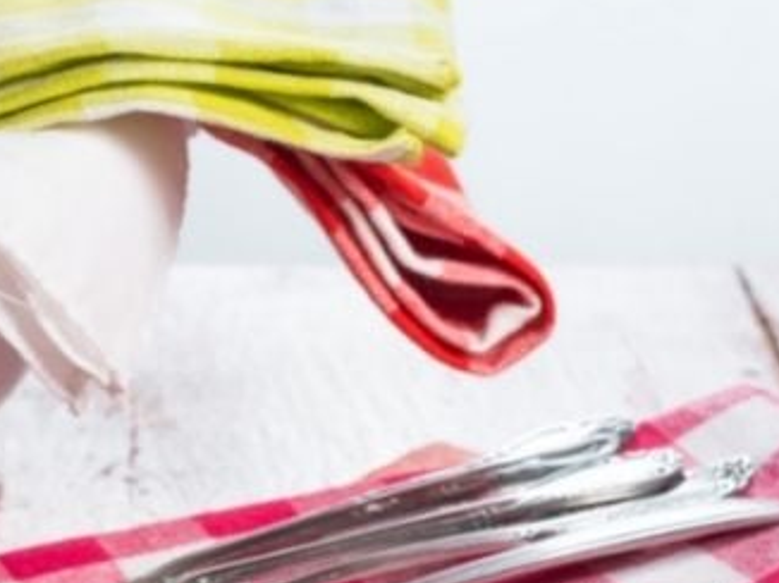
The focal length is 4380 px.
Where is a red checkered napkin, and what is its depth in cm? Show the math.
Position in the image: (421, 252)
Opposite edges: (211, 130), (536, 345)
Size in pixels = √((536 − 211)² + (345 − 130)²) = 390 px
Real size ≈ 8.5 cm
Depth = focal length × real size / size in pixels = 4380 × 8.5 / 390 = 95.5 cm
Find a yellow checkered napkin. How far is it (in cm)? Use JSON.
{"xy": [168, 34], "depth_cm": 89.3}
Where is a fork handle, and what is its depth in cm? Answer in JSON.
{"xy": [526, 565], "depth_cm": 87.3}
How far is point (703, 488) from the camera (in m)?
0.912
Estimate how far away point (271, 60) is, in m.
0.904
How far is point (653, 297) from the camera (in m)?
1.158
